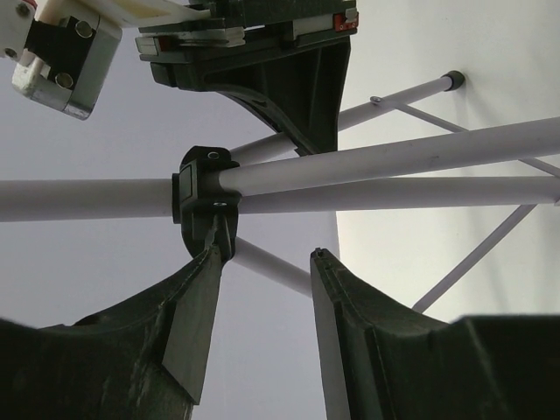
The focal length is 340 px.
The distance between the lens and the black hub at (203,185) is 14.9 cm.
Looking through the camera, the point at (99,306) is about 56.0 cm away.
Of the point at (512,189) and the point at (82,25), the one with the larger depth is the point at (512,189).
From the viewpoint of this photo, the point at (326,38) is 17.5 cm away.
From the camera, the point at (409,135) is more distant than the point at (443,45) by 6.9 cm.
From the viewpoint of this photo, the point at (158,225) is 60.0 cm away.
